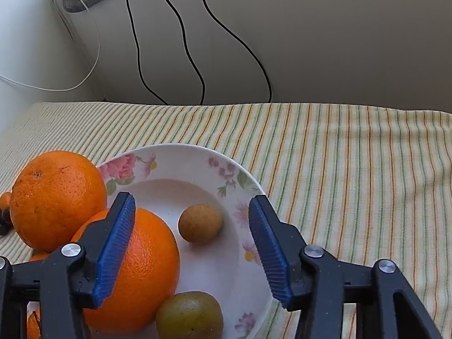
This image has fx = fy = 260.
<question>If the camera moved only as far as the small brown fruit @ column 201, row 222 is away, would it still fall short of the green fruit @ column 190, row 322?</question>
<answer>no</answer>
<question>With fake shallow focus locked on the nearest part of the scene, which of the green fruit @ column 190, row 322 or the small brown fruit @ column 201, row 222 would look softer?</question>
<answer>the small brown fruit</answer>
